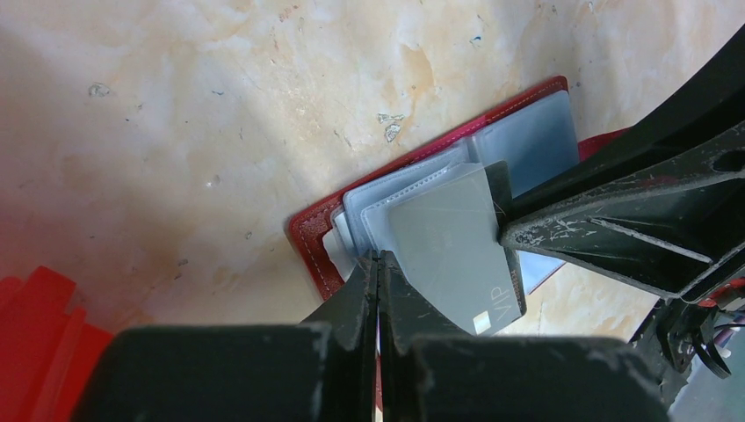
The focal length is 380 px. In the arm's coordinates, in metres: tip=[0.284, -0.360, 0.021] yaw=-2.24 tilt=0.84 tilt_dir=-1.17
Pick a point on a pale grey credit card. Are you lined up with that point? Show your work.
Pale grey credit card: at (451, 257)
Spot straight below the gripper: (367, 254)
Error right in the picture: about 0.032 m
Error up in the picture: about -0.002 m
Picture right, in the arm's axes = (cos(yaw), sin(yaw)) = (cos(-2.24), sin(-2.24)) = (-0.620, -0.784)
Picture up, in the arm's axes = (-sin(yaw), cos(yaw)) = (0.784, -0.620)
Move = error right * picture right + error up * picture up = 0.032 * (-0.620, -0.784) + (-0.002) * (0.784, -0.620) = (-0.021, -0.024) m
Goal = tip + move = (0.284, -0.360) + (-0.021, -0.024) = (0.263, -0.384) m
Distance to move = sqrt((-0.021)^2 + (-0.024)^2) = 0.032 m
Lined up (within 0.02 m)? 0.032 >= 0.02, so no
